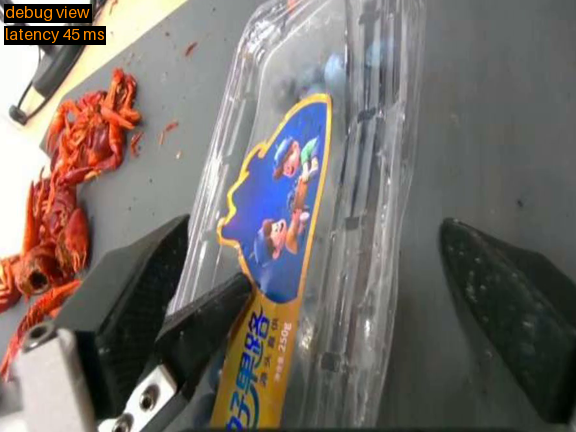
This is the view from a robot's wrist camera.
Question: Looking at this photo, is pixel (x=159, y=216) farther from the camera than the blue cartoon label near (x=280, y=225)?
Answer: Yes

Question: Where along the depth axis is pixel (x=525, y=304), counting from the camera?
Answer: 8 centimeters

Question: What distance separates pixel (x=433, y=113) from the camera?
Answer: 14 centimeters

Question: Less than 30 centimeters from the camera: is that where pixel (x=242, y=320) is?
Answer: Yes

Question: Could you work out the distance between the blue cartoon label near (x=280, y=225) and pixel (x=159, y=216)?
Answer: 13 centimeters

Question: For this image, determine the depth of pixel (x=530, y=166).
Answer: 11 centimeters

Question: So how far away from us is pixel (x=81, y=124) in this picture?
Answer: 34 centimeters

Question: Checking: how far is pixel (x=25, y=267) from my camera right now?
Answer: 26 centimeters

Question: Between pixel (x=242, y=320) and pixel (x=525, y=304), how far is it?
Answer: 10 centimeters

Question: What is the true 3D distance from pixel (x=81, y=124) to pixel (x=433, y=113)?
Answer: 35 centimeters

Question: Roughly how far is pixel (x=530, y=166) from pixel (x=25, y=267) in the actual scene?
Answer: 35 centimeters

